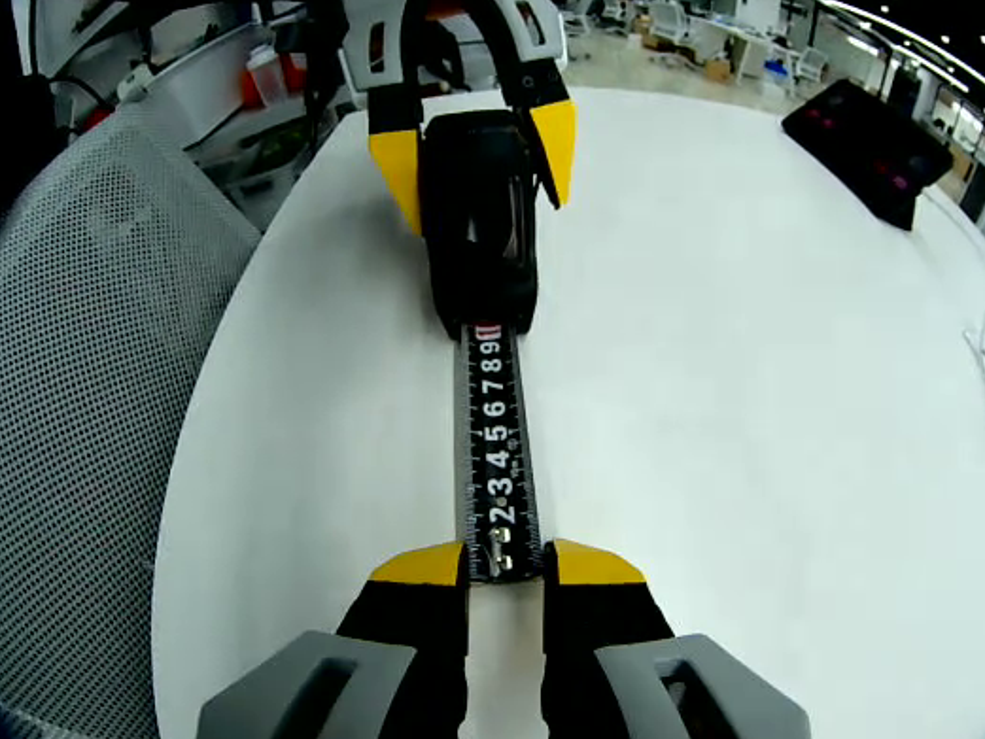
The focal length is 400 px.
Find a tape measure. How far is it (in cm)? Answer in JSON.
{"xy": [500, 526], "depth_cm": 11.8}
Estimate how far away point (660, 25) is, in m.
2.707
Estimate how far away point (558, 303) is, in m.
0.191
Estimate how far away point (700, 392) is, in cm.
15.9
